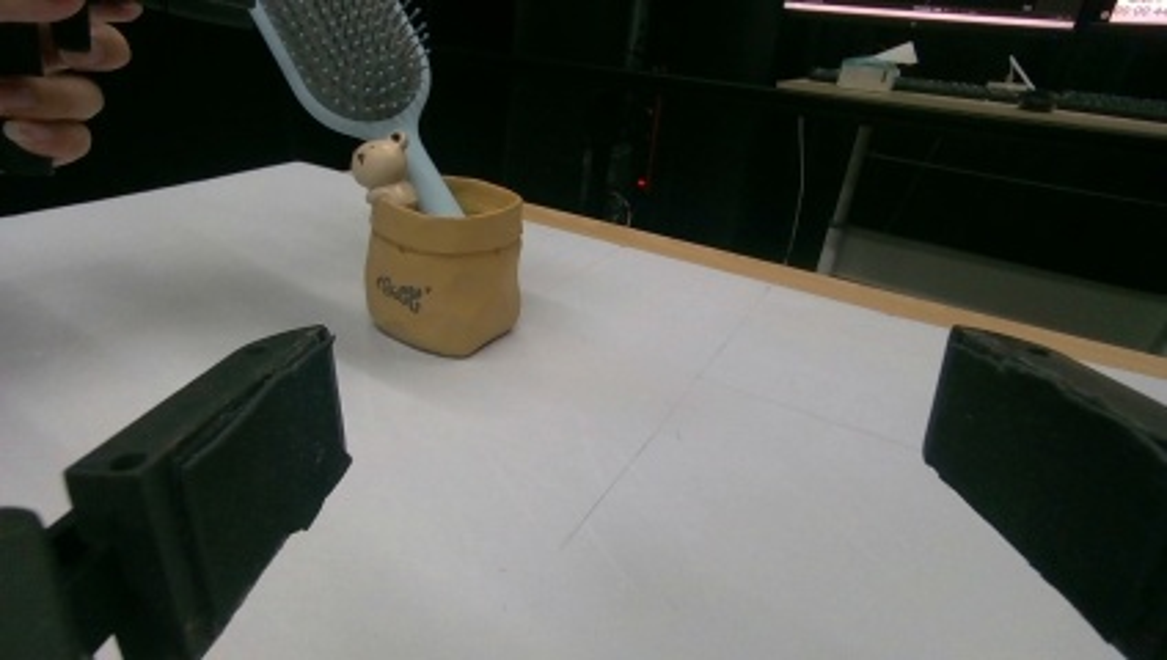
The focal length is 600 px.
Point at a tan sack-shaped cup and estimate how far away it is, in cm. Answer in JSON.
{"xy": [444, 259], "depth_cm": 28.6}
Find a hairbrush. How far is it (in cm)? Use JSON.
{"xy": [345, 48], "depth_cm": 29.5}
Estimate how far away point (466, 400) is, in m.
0.281
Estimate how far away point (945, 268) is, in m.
1.539
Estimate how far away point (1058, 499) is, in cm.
6.7
